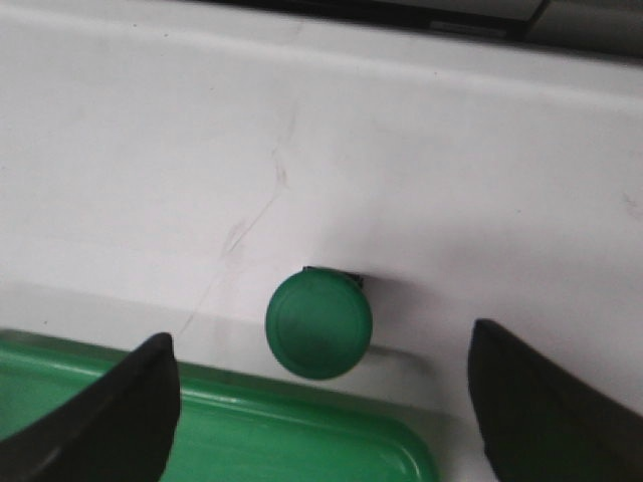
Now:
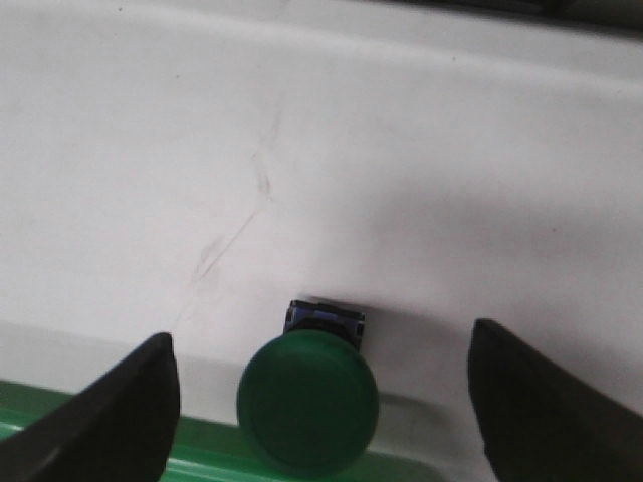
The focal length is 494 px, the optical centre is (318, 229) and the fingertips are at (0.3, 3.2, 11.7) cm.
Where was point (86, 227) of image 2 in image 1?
[133, 212]
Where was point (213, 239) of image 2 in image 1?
[239, 220]
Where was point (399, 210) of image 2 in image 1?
[392, 196]
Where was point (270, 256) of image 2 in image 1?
[286, 233]
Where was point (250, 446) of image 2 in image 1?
[276, 353]
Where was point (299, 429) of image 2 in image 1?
[312, 340]
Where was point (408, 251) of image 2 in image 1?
[400, 230]
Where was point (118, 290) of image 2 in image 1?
[159, 263]
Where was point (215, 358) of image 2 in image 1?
[240, 319]
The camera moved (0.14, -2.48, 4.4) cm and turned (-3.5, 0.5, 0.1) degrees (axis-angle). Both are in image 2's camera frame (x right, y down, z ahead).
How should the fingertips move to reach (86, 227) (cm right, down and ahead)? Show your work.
Same point in image 1: (133, 212)
Lens distortion: small
Corrected for the turn = (133, 212) rotated by (3.5, -0.5, -0.1) degrees = (127, 182)
Parallax in y = 182 - 227 = -45 px
Pixels from centre = 182 - 229 = -47 px
Depth = (focal length · move down - pixels from centre · move ahead) / parallax = (494 · (-2.48) - (-47) · 4.4) / (-45) = (-1225.12 - (-206.8)) / (-45) = -1018.32 / (-45) = 22.6 cm
Right of the camera ≈ -10.5 cm
Down from the camera ≈ -0.1 cm
Offset = (right, down, depth) - fingertips = (-10.5, -0.1, 22.6) - (0.3, 3.2, 11.7) = (-10.8, -3.3, 10.9) cm
If I closed now, would that point be between the fingertips? no
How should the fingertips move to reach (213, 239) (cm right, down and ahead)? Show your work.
Same point in image 1: (239, 220)
Lens distortion: small
Corrected for the turn = (239, 220) rotated by (3.5, -0.5, -0.1) degrees = (234, 190)
Parallax in y = 190 - 239 = -49 px
Pixels from centre = 190 - 229 = -39 px
Depth = (focal length · move down - pixels from centre · move ahead) / parallax = (494 · (-2.48) - (-39) · 4.4) / (-49) = (-1225.12 - (-171.6)) / (-49) = -1053.52 / (-49) = 21.5 cm
Right of the camera = (x - centre x) · depth / focal length = (213 - 318) · 21.5 / 494 = -4.6 cm
Down from the camera = (y - centre y) · depth / focal length = (239 - 229) · 21.5 / 494 = 0.4 cm
Offset = (right, down, depth) - fingertips = (-4.6, 0.4, 21.5) - (0.3, 3.2, 11.7) = (-4.9, -2.8, 9.8) cm
If I closed now, would that point be between the fingertips? no
